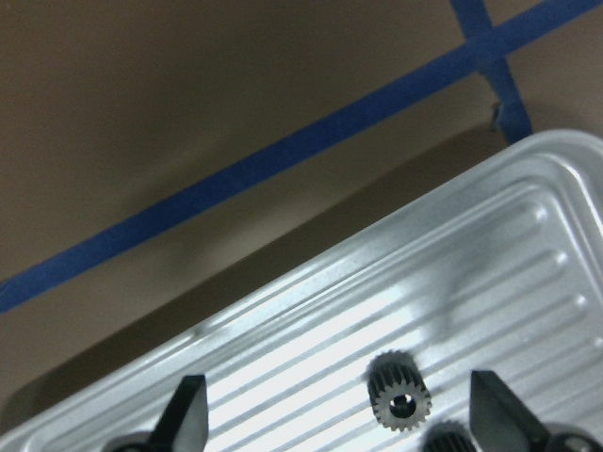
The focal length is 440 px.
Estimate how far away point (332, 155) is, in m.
0.152
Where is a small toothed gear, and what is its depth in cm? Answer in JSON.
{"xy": [399, 395], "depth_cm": 16.0}
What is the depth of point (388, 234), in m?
0.156
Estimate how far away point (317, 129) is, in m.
0.150
